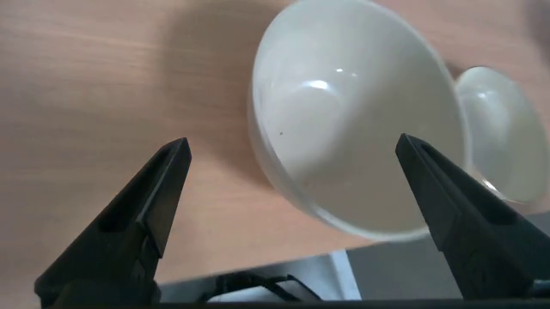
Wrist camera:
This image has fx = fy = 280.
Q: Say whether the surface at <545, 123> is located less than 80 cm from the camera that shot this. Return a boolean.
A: true
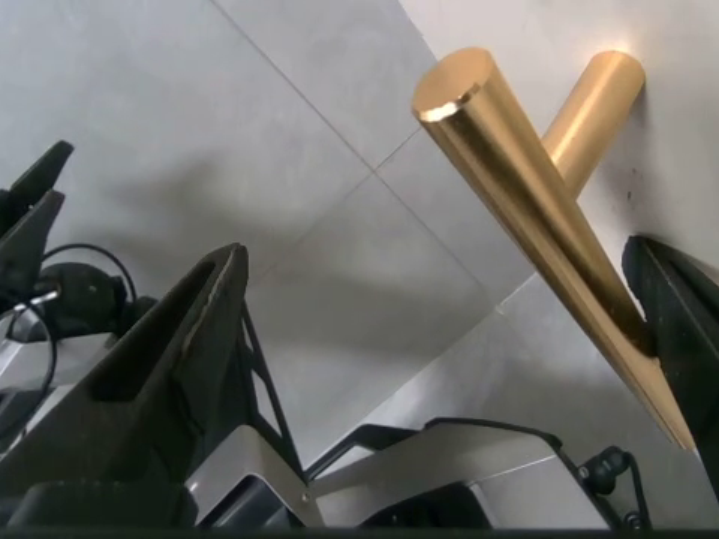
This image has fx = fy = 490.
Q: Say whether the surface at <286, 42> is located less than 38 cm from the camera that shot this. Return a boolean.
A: false
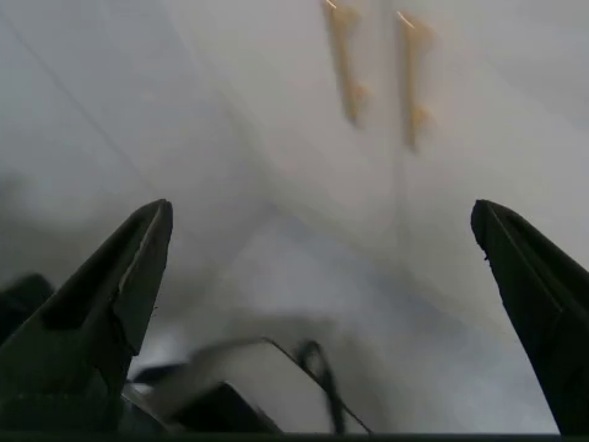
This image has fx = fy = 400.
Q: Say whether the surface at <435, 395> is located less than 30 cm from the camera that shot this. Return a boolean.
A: false
